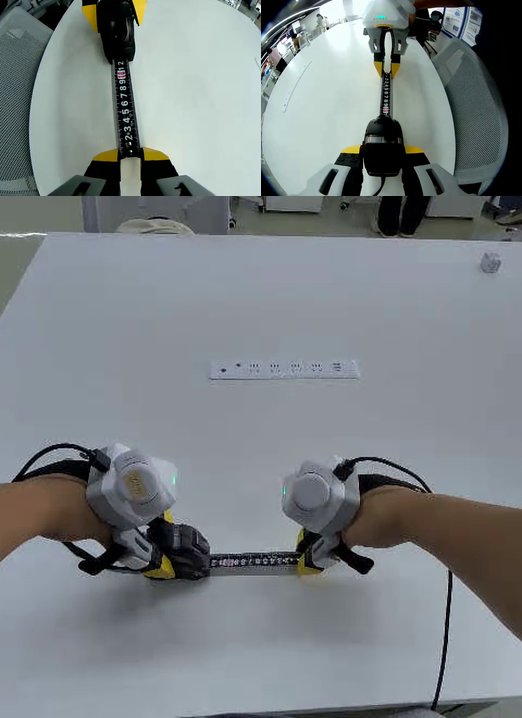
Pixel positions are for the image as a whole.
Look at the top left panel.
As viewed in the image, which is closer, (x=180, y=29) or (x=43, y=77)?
(x=43, y=77)

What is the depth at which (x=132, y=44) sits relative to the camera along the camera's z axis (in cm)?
14.0

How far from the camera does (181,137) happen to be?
0.420 feet

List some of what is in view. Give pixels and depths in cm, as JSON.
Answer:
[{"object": "blade", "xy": [126, 104], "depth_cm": 13.3}]

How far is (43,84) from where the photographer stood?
0.166 m

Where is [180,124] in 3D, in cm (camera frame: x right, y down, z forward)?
(6.3, 3.4, 13.4)

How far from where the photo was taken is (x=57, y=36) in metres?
0.212

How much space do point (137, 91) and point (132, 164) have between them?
9.3 centimetres

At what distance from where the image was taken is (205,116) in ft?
0.441

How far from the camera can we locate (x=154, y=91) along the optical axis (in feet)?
0.493

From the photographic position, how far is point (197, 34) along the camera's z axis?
0.188m

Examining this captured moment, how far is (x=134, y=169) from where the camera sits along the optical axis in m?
0.119

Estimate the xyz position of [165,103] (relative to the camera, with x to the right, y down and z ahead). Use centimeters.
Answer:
(4.6, 0.8, 14.4)

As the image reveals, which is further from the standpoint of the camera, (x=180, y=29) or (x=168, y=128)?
(x=180, y=29)

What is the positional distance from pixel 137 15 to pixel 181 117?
15.3cm

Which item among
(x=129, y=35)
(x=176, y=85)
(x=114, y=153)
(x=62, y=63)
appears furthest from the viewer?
(x=62, y=63)

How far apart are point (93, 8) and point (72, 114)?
15.3 centimetres

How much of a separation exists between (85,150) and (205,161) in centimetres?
16.1
